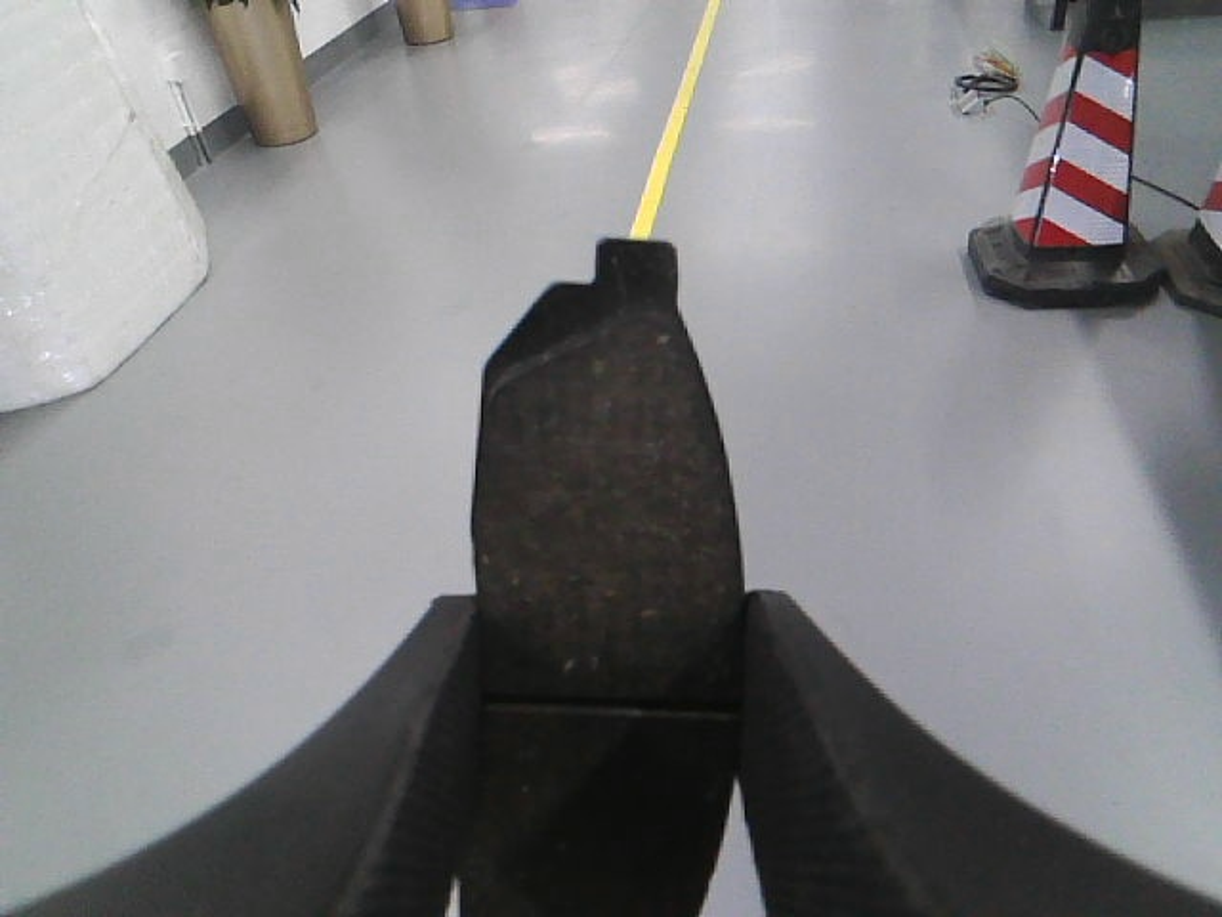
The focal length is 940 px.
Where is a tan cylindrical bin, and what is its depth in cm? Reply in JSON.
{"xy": [256, 33], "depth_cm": 329.7}
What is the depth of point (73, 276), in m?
2.13
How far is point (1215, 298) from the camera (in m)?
1.95
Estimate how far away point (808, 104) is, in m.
3.28
